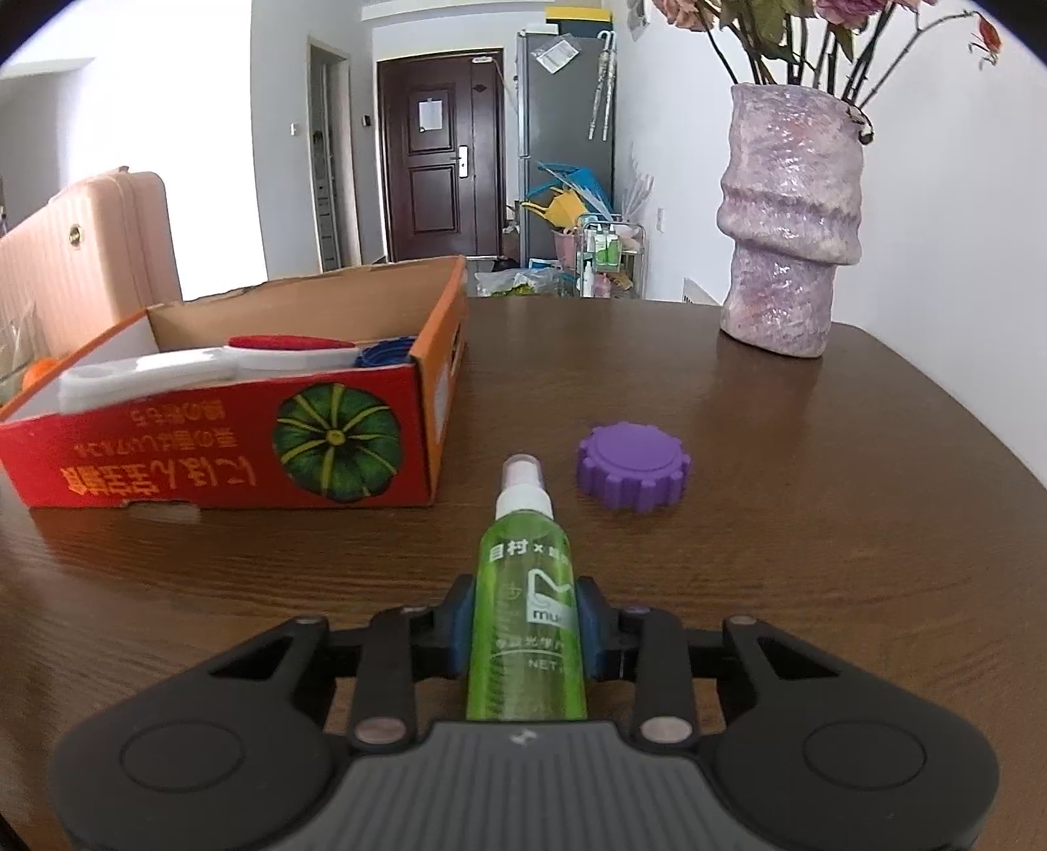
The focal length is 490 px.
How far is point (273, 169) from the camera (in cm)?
220.6
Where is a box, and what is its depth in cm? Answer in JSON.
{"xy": [245, 444], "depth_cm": 19.1}
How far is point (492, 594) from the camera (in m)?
0.130
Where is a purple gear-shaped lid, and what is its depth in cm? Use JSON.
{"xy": [630, 465], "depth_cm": 21.7}
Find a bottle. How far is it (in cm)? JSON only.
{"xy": [525, 666], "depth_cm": 10.9}
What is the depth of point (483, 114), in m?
3.565
